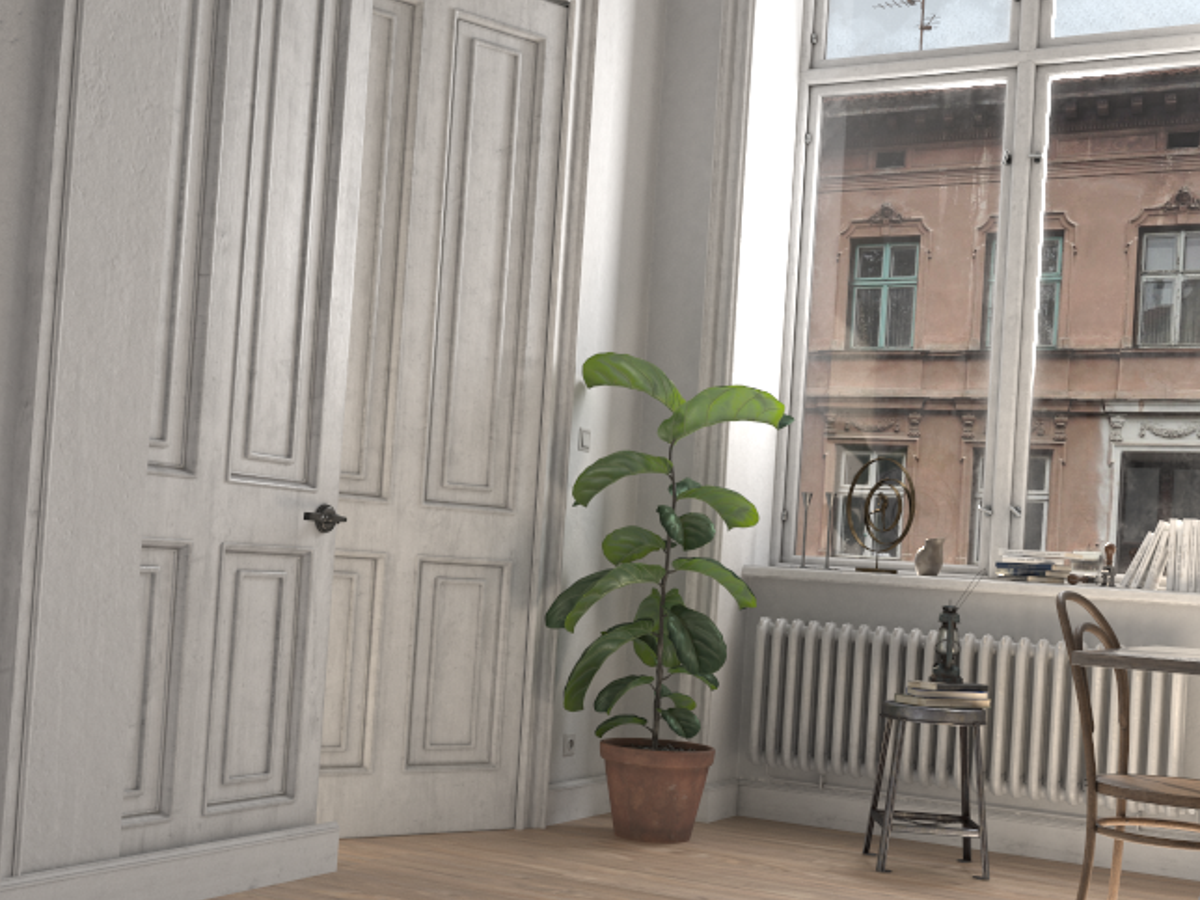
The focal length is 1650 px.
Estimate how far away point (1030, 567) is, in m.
5.811
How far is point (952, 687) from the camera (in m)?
5.381
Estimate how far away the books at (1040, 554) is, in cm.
582.1
